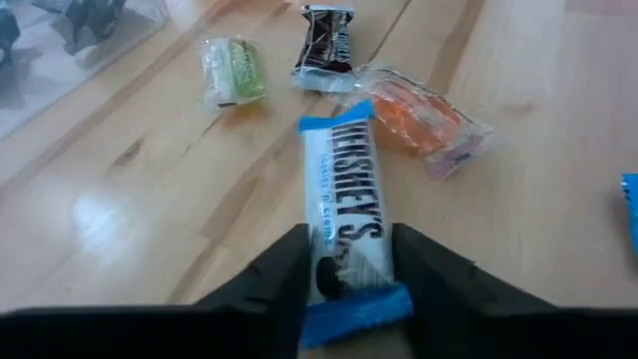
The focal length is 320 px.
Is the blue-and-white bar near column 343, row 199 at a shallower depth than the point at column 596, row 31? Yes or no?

Yes.

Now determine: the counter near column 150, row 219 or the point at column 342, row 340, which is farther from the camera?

The counter near column 150, row 219.

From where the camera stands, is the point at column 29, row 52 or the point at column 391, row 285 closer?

The point at column 391, row 285.

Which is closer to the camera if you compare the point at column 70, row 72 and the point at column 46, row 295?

The point at column 46, row 295.

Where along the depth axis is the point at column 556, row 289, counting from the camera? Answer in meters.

0.079 m.

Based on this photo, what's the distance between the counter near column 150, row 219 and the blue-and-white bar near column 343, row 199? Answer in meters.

0.067 m.

